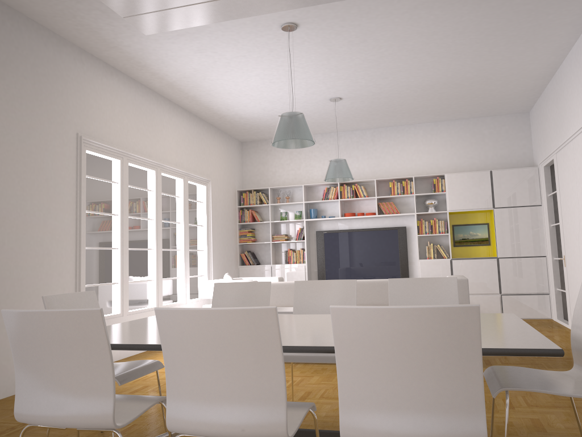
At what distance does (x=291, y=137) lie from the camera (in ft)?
16.1

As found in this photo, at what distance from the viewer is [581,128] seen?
5.84 metres

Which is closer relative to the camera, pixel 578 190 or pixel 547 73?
pixel 578 190

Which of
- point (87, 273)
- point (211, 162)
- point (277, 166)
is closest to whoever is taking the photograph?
point (87, 273)

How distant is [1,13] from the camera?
4547mm

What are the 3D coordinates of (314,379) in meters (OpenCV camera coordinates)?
(0.21, 1.56, 4.59)

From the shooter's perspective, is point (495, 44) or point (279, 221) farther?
point (279, 221)

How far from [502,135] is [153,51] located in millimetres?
6175

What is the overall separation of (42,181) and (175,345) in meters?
3.71

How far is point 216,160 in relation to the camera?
8.95m

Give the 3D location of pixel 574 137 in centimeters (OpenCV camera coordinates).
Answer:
(347, -86, 616)

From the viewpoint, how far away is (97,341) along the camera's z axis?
1951 mm

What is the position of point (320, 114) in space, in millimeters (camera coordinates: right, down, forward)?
(502, -1567, 8475)

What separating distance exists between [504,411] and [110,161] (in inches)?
191

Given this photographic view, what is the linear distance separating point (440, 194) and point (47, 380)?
7837 millimetres

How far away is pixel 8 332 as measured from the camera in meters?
2.06

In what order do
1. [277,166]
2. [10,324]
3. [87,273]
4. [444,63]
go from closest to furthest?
[10,324] < [87,273] < [444,63] < [277,166]

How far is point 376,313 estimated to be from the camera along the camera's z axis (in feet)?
5.28

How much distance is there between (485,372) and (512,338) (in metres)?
0.64

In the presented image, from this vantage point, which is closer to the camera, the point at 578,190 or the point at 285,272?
the point at 578,190

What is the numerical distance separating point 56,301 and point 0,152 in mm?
2053

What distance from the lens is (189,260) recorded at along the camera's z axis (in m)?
7.82

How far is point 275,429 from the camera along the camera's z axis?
1.77 m
